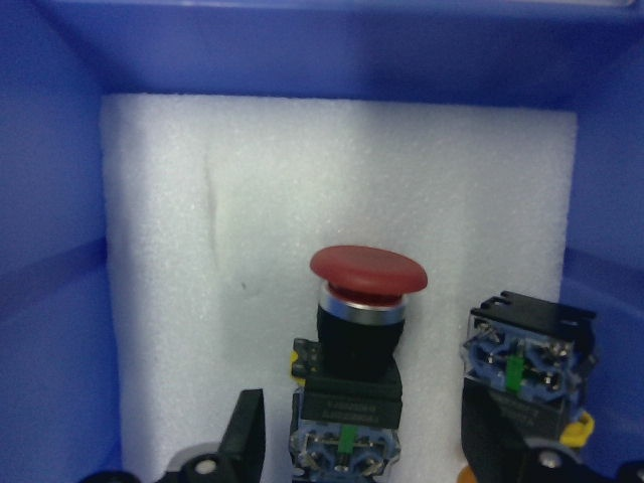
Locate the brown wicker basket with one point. I can't answer that: there isn't a brown wicker basket in the photo.
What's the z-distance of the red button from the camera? 5.9 inches.
